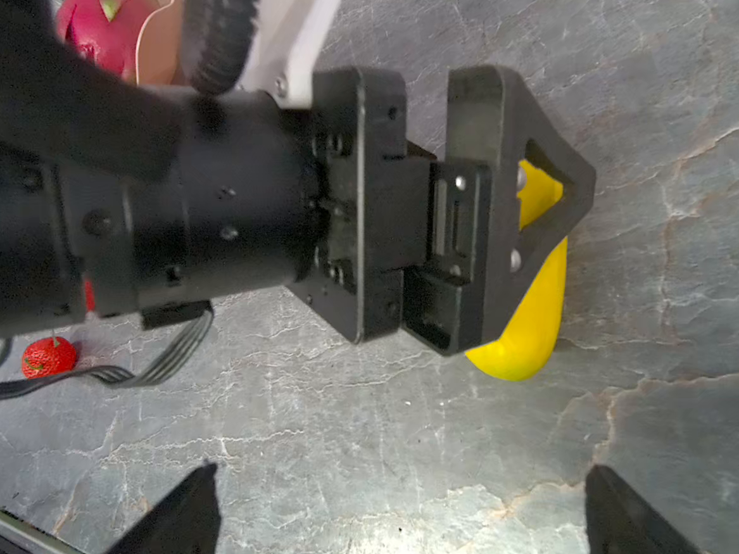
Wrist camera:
the surface at x=55, y=240 camera range = 8.6 cm.
distance between the surface at x=63, y=196 and the surface at x=187, y=446 = 26.5 cm.
camera range to the surface at x=63, y=196 = 8.4 cm.
the surface at x=531, y=493 observed depth = 18.1 cm.
the surface at x=7, y=333 distance from lens = 9.2 cm.
depth of the surface at x=322, y=340 = 26.1 cm.
